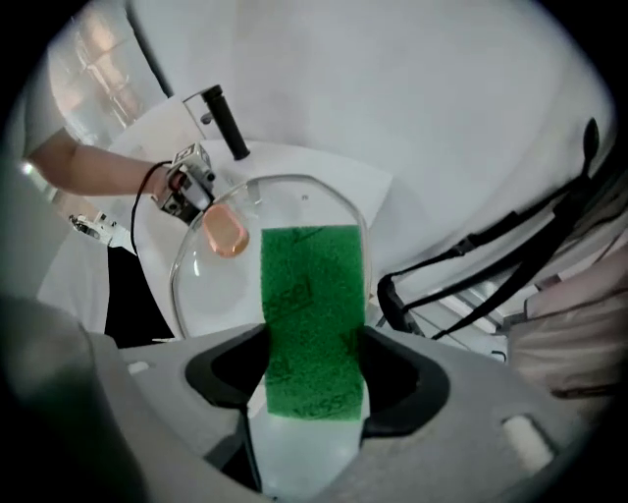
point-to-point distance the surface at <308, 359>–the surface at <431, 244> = 32.1 cm
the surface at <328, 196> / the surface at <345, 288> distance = 16.2 cm
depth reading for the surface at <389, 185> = 21.4 cm
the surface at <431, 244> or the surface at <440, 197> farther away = the surface at <431, 244>
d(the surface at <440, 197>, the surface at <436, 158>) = 6.8 cm
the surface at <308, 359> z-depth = 9.1 cm
